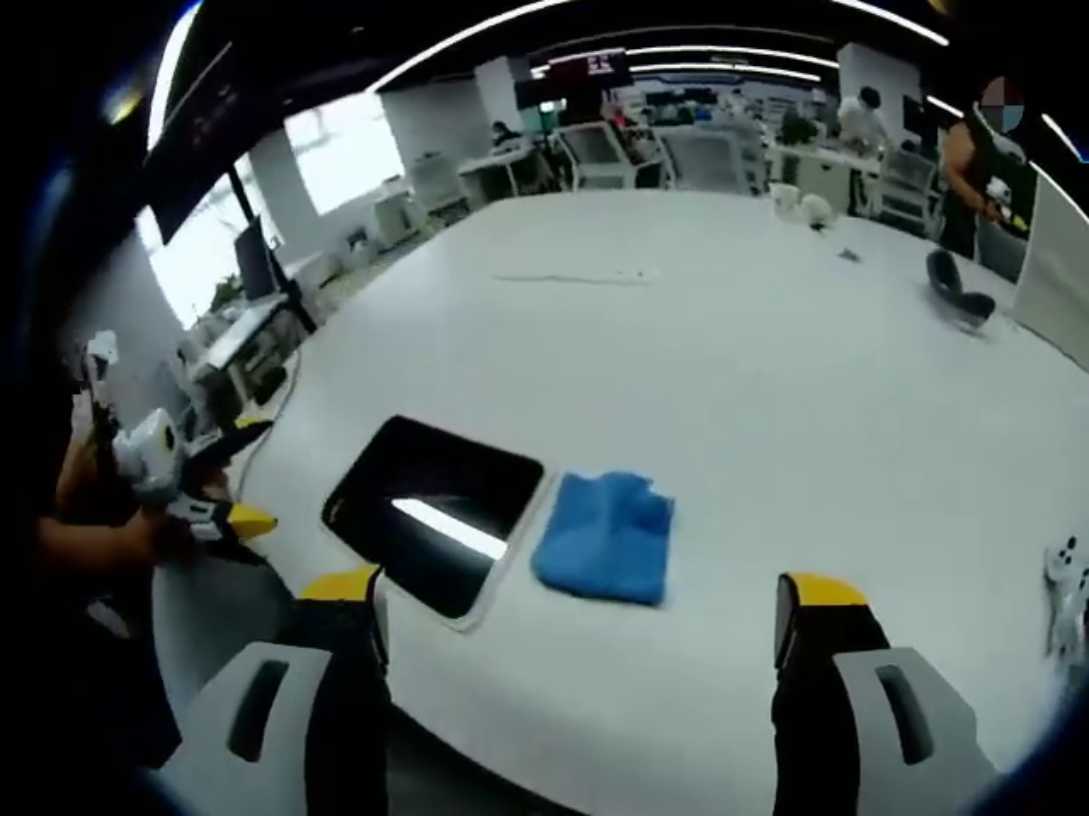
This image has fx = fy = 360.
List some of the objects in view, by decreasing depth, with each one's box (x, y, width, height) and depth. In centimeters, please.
1. office chair: [408, 155, 62, 71]; 294.6 cm
2. office chair: [556, 121, 108, 69]; 173.9 cm
3. office chair: [659, 128, 91, 66]; 127.9 cm
4. white cup: [769, 184, 31, 32]; 59.2 cm
5. black tablet: [322, 416, 222, 203]; 30.4 cm
6. blue cloth: [531, 473, 143, 132]; 23.9 cm

